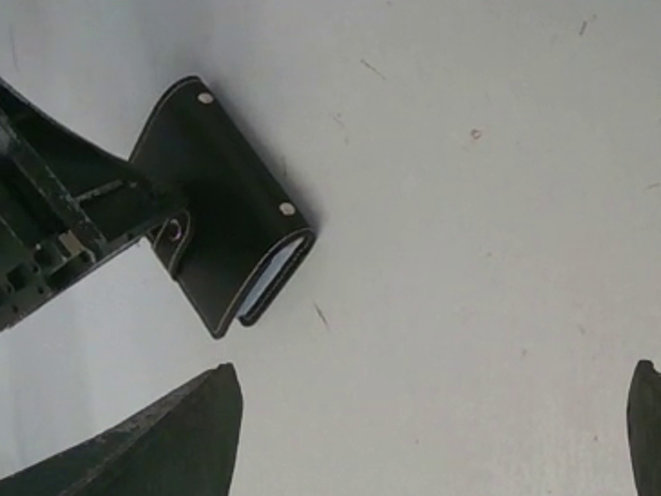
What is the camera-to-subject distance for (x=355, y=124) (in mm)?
344

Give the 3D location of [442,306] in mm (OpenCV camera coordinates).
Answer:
(47, 25, 322)

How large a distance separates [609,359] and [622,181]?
6.5 cm

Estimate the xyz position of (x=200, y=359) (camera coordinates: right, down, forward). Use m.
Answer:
(-0.068, 0.060, 0.431)

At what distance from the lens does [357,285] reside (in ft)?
1.156

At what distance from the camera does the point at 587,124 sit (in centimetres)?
27.2

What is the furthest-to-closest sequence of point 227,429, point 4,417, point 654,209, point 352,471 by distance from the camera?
point 4,417 > point 352,471 > point 654,209 > point 227,429

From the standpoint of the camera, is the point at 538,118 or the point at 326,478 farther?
the point at 326,478

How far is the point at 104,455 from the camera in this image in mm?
102

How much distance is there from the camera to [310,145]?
1.191ft

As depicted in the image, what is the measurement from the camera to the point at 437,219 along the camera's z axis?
320 millimetres

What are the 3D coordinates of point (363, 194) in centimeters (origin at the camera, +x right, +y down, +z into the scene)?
(1.5, -2.3, 34.5)

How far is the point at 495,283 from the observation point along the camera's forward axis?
304 mm

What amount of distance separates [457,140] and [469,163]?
0.43 inches

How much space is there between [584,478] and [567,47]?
6.35 inches

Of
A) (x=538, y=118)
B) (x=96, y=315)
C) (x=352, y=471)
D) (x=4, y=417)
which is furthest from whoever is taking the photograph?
(x=4, y=417)

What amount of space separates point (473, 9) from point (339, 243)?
117 mm

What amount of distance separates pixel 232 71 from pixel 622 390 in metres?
0.237

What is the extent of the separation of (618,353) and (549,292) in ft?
0.114

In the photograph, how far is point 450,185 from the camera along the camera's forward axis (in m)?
0.314

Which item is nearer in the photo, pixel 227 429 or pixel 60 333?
pixel 227 429

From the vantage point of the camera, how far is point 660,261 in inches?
10.18
